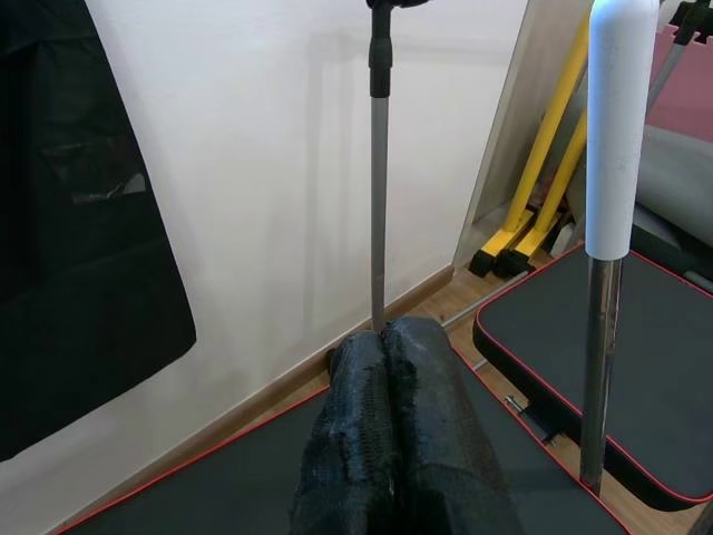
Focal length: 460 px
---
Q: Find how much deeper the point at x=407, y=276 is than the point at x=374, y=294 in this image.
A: About 29.8 cm.
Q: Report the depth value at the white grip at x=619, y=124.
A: About 20.6 cm.
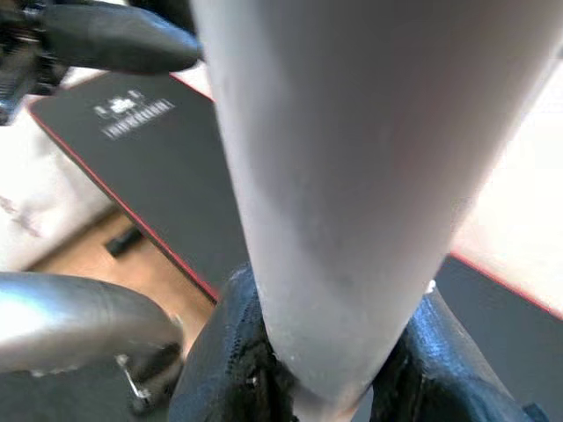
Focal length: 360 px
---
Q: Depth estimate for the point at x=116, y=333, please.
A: About 45.2 cm.
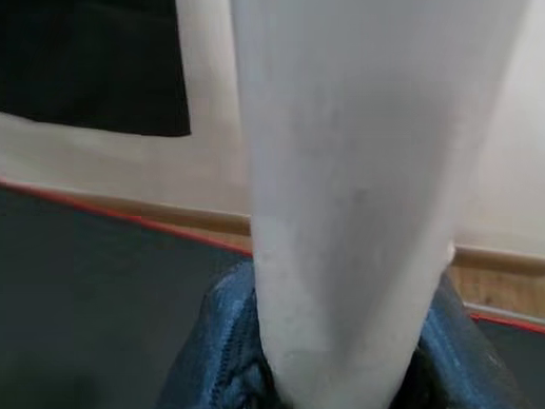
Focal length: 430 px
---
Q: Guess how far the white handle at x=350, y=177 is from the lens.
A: About 4.4 cm.
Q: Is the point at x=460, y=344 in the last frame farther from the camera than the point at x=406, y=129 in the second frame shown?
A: Yes.
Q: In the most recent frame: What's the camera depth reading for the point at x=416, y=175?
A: About 4.4 cm.
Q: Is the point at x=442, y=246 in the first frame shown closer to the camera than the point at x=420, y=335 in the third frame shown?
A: No.
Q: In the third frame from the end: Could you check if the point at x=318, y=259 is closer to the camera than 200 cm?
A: Yes.
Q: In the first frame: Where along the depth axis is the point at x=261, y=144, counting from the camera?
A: About 56.2 cm.
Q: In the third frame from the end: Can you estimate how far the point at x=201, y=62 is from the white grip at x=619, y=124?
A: About 40.0 cm.
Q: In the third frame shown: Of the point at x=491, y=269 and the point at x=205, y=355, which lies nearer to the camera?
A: The point at x=205, y=355.
